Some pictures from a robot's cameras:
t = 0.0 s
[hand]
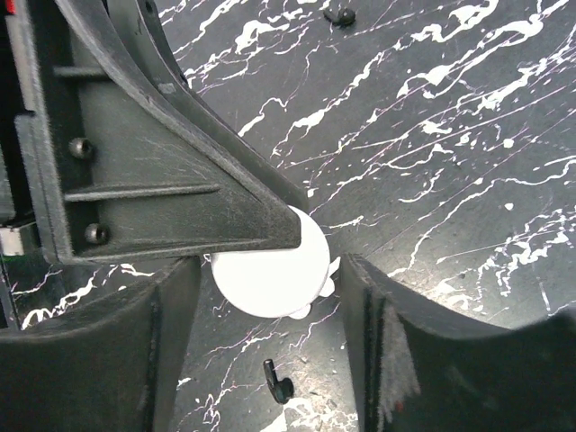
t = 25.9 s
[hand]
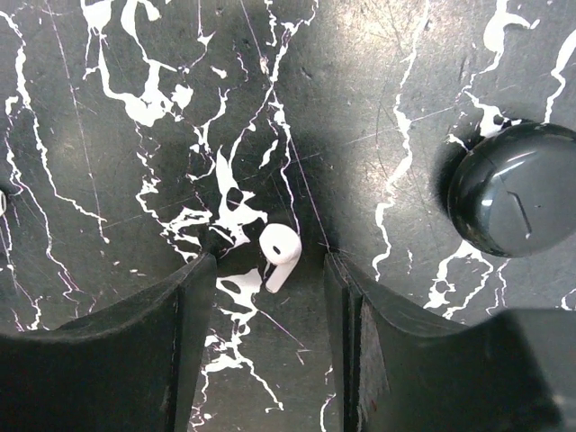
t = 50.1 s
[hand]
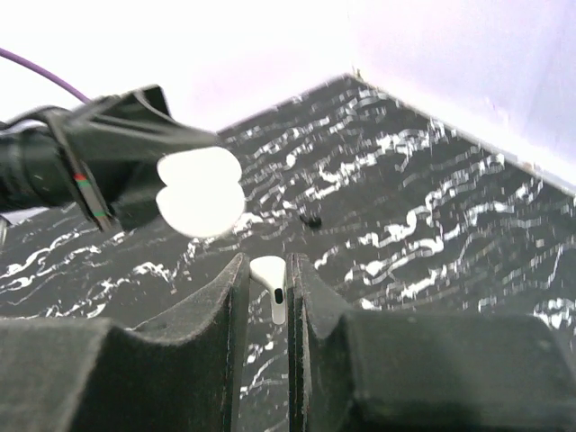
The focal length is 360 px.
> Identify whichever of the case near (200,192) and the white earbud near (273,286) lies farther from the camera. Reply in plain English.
The case, by depth.
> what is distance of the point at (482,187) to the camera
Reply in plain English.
Maybe 454 mm.
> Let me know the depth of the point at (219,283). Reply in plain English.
The camera is 104 mm from the point at (219,283).
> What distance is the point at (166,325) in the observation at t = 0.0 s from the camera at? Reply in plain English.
It's about 107 mm away.
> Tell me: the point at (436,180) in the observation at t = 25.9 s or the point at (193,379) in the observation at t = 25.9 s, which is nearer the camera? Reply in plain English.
The point at (193,379) in the observation at t = 25.9 s, by the look of it.
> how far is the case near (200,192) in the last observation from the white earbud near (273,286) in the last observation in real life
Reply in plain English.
That's roughly 82 mm.
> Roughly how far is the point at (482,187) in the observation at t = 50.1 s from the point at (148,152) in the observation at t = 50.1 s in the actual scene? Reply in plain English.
The distance is about 414 mm.
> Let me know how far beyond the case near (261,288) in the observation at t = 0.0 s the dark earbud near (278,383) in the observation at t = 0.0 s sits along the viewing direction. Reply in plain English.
It's 111 mm deeper.
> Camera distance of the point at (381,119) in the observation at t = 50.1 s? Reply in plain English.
606 mm, roughly.
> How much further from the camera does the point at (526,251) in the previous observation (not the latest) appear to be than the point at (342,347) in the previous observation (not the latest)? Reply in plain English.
Around 22 mm deeper.
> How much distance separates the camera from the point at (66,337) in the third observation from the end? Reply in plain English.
I'd estimate 57 mm.
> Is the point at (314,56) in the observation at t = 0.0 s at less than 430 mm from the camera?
yes
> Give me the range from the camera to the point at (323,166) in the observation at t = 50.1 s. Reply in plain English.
About 547 mm.
